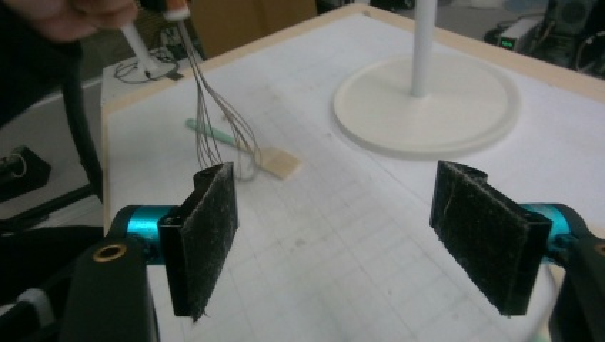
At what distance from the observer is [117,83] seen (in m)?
1.966

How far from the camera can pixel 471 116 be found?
0.327m

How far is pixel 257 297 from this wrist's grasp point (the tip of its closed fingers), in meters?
0.167

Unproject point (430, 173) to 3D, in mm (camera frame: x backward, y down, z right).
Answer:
(-298, 3, 122)

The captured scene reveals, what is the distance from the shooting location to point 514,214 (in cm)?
6.9

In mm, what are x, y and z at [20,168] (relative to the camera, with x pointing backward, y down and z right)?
(-1511, -7, -1385)

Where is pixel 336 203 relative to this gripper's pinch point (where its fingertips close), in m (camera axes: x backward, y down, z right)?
(-0.181, 0.025, 0.022)

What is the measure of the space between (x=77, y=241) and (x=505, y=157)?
1.604 feet

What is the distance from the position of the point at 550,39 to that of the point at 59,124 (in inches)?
108.13

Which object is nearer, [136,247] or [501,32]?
[136,247]

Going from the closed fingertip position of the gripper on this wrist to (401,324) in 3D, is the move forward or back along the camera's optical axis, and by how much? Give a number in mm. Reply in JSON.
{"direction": "forward", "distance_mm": 98}

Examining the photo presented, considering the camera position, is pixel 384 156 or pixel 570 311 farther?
pixel 384 156

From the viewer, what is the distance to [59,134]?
1.927 m

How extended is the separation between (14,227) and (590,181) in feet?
5.987

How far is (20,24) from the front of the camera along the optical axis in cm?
24.1

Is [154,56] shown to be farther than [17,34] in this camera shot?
Yes

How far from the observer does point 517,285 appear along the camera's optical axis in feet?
0.228

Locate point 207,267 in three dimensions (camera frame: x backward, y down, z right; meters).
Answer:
(-0.081, 0.025, -0.025)

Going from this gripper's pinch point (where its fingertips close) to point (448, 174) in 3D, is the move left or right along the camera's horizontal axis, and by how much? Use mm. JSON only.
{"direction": "right", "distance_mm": 37}

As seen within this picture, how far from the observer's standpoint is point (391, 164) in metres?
0.315

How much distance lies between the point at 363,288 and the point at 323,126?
0.207 meters

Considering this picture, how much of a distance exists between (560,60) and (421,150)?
144.0cm

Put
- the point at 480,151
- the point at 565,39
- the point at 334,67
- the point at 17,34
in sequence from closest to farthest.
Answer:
1. the point at 17,34
2. the point at 480,151
3. the point at 334,67
4. the point at 565,39

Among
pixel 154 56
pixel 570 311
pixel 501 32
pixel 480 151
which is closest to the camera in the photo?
pixel 570 311

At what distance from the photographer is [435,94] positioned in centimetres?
36.3

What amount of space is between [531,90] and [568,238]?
0.370 m

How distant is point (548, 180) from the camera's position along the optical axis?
26.7 centimetres
